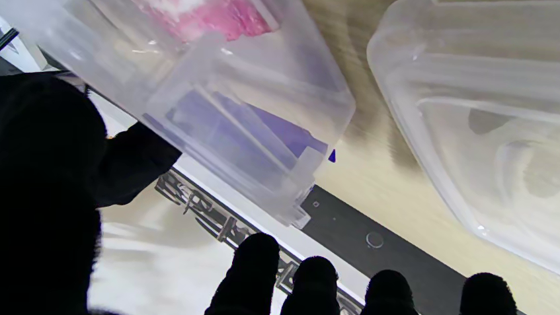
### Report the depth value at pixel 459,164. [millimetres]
134

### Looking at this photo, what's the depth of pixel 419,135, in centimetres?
13.4

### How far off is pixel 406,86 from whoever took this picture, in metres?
0.115

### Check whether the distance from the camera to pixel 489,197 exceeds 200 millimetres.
no

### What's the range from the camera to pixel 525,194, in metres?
0.128

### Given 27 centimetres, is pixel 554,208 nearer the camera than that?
yes

